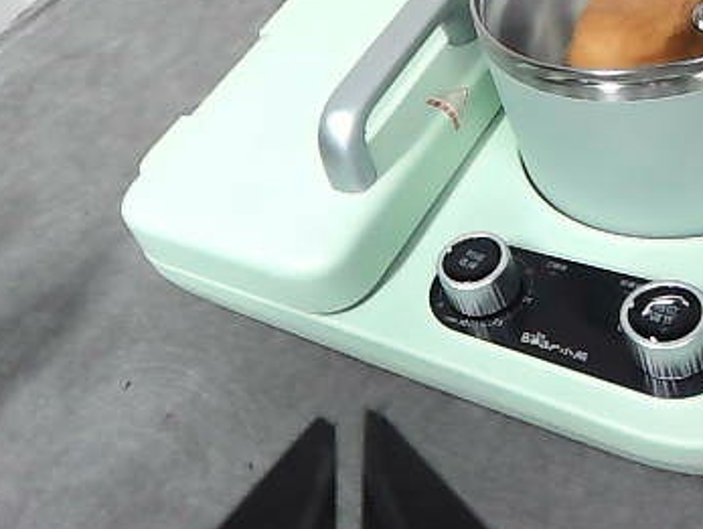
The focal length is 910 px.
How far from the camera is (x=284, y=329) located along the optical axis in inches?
18.78

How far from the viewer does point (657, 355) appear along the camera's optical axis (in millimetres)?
341

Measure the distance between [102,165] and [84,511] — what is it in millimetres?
300

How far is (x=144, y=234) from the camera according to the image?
49.0 centimetres

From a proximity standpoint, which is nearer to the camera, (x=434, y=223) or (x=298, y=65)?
(x=434, y=223)

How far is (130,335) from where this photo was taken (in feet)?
1.847

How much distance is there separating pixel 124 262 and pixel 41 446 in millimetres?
137

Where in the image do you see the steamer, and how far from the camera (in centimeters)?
(693, 130), 34.2 centimeters

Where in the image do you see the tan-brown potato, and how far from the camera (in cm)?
(651, 11), 36.1 cm

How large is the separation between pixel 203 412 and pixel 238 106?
0.174m

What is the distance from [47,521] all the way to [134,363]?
9.9cm

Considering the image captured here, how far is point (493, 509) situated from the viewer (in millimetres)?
402

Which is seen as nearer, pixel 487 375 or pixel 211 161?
pixel 487 375

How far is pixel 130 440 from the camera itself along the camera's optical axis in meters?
0.508

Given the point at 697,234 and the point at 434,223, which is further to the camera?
the point at 434,223

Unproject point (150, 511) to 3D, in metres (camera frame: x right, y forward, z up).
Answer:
(-0.102, 0.472, -0.126)

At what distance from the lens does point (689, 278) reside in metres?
0.374

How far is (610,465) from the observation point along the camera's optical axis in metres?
0.395

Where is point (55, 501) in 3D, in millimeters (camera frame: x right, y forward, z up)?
(-160, 500, -128)
